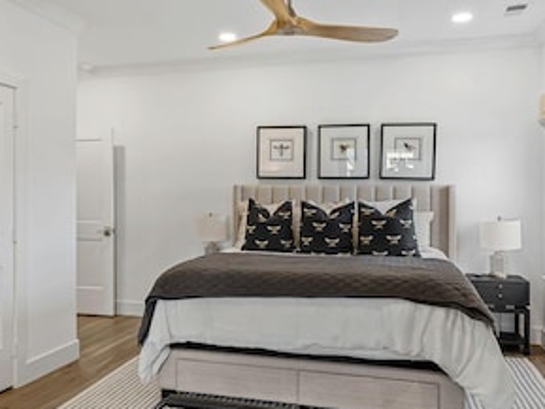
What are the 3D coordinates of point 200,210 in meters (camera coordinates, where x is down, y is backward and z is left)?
(0.06, -5.68, 0.77)

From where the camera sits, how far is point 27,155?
12.3 feet

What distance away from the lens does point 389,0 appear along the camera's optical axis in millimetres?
3879

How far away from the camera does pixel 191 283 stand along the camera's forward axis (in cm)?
330

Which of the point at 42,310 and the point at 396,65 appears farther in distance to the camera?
the point at 396,65

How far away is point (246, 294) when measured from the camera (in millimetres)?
3210

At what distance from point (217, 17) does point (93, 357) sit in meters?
2.93

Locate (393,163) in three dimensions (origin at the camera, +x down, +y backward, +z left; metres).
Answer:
(-0.40, -5.18, -1.13)

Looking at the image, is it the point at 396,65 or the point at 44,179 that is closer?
the point at 44,179

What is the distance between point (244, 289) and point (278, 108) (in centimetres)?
272

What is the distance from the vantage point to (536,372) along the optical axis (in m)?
4.09

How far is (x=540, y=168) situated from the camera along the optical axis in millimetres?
4898

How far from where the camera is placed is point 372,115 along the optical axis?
5264 millimetres

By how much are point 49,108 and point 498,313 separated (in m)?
3.99

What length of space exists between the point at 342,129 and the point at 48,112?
2709 mm

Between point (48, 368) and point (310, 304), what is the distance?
7.08ft

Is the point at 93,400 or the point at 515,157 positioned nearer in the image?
the point at 93,400

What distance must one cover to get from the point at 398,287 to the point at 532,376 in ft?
5.58

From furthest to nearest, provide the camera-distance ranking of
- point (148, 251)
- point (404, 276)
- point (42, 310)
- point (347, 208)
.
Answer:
point (148, 251) → point (347, 208) → point (42, 310) → point (404, 276)

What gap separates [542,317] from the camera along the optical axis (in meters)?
4.86

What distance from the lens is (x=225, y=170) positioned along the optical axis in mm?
5634

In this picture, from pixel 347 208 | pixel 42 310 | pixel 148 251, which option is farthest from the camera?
pixel 148 251

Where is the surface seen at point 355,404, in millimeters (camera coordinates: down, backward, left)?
(1125, -3099, -459)
